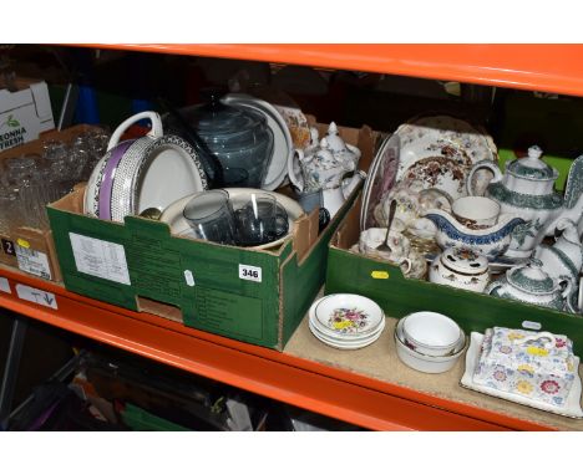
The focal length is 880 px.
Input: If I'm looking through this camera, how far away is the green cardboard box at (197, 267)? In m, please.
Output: 1.610 m
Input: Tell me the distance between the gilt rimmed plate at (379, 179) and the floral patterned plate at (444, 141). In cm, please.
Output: 22.1 cm
